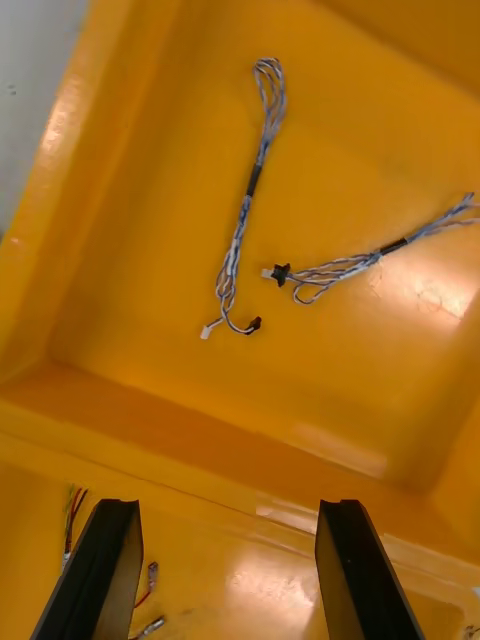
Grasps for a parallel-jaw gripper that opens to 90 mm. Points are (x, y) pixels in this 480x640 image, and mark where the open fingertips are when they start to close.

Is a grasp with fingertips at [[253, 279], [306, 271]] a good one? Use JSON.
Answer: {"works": false, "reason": "slips"}

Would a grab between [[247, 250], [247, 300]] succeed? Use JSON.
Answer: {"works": false, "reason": "misses"}

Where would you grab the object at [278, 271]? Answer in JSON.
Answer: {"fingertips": [[275, 248], [285, 301]]}

